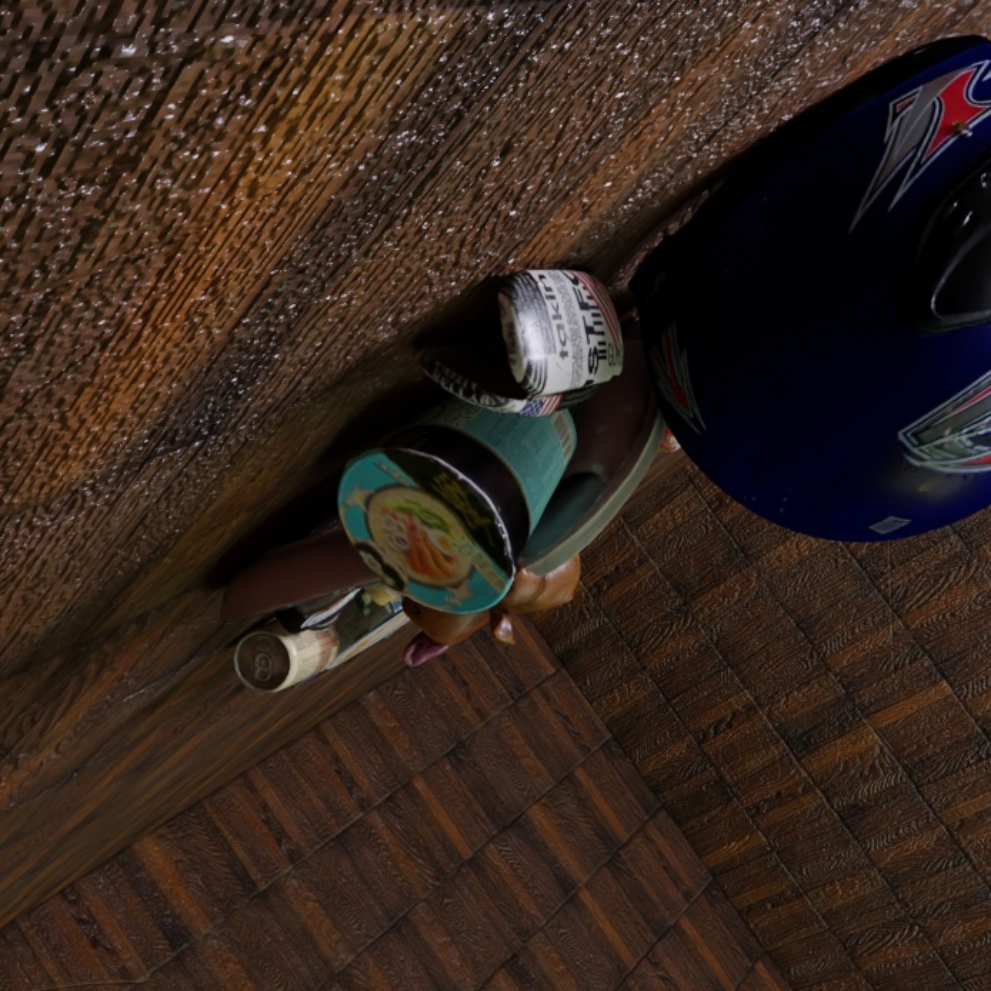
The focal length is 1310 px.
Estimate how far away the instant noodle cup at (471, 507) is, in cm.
75.0
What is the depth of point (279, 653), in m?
1.149
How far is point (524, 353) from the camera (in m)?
0.651
